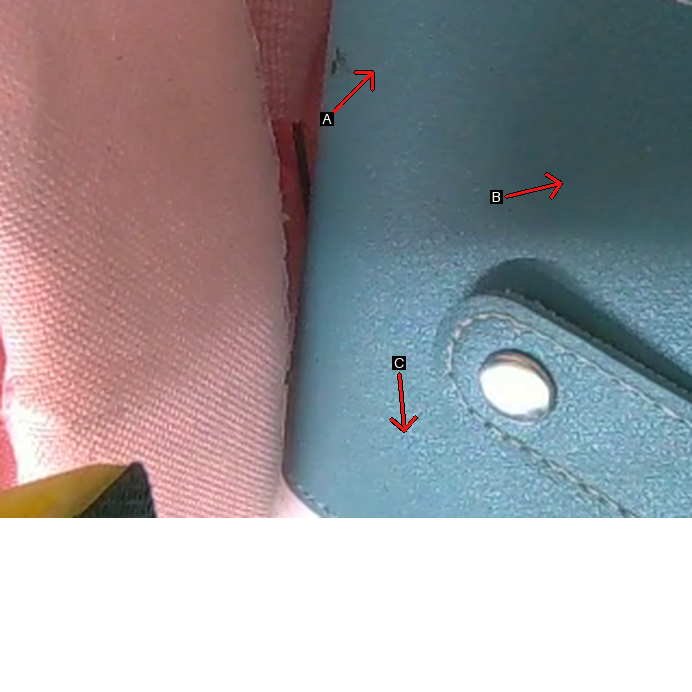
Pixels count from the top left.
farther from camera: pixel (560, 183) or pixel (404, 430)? pixel (404, 430)
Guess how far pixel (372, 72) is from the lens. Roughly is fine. ~11 cm
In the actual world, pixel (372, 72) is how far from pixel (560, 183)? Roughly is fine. ~3 cm
